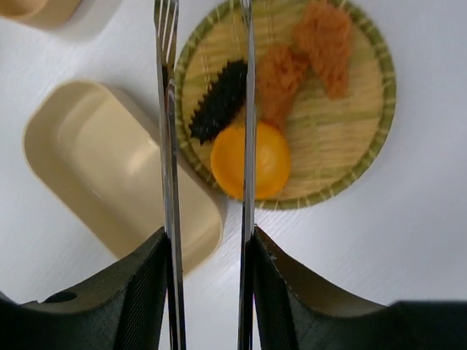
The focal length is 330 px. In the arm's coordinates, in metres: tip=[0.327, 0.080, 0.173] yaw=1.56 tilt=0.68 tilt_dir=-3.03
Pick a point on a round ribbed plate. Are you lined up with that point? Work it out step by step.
Round ribbed plate: pixel (336, 138)
Spot straight below the gripper: (225, 183)
Offset right in the image ≈ 0.091 m
Offset up in the image ≈ 0.036 m
Image right, in the arm's axes = (cos(yaw), sin(yaw)) = (cos(1.56), sin(1.56)) = (0.011, 1.000)
Image up, in the arm's axes = (-sin(yaw), cos(yaw)) = (-1.000, 0.011)
Move = offset right × image right + offset up × image up = 0.091 × (0.011, 1.000) + 0.036 × (-1.000, 0.011) = (-0.035, 0.091) m
Target = tip + move = (0.327, 0.080) + (-0.035, 0.091) = (0.292, 0.171) m
Length of the move = √((-0.035)² + 0.091²) = 0.097 m
Lined up (within 0.02 m)? 0.097 ≥ 0.02, so no
